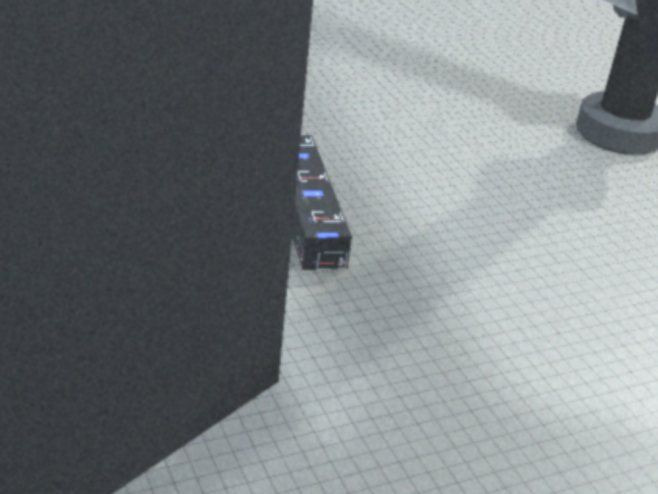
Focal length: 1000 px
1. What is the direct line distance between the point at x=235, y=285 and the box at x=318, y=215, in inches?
Approx. 13.6 inches
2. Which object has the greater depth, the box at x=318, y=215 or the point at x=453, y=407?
The box at x=318, y=215
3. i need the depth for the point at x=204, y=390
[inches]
Approx. 22.9 inches
